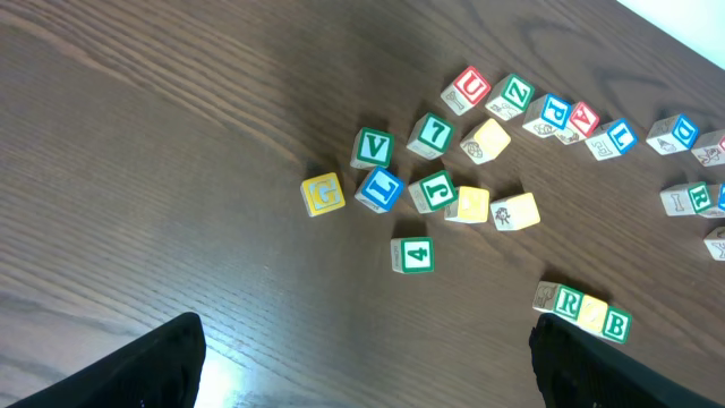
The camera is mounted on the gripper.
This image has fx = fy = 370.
### From the viewpoint of someone looking back toward the camera, is the yellow cube at (x=321, y=188) right of the block at (x=469, y=88)?
Yes.

### Suppose a calibration error shifted a marker from the block at (x=469, y=88) to the yellow cube at (x=321, y=188). In which direction is the shift, left or right?
Left.

